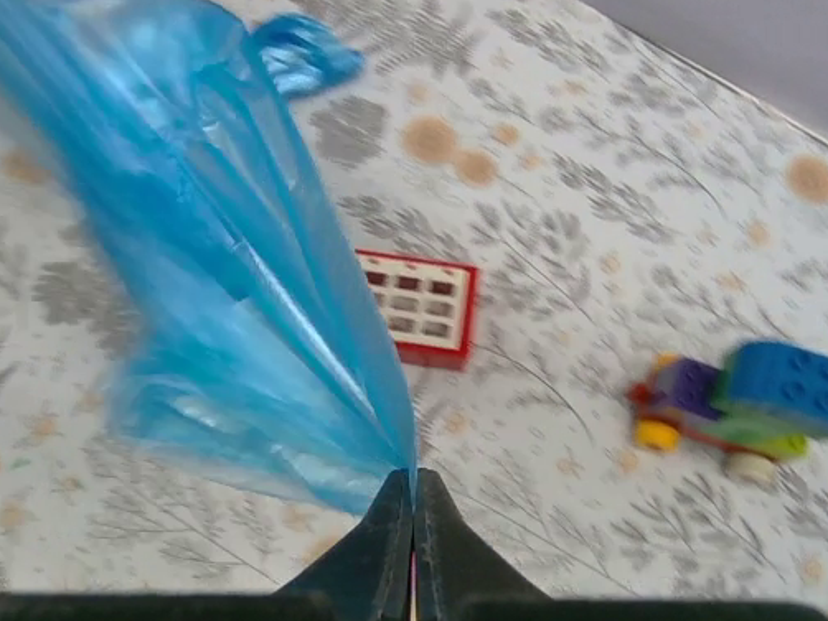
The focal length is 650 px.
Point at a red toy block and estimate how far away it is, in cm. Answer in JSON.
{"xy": [426, 295], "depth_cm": 41.7}
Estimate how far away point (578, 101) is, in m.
0.49
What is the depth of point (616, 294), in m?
0.46
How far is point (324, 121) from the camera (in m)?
0.48
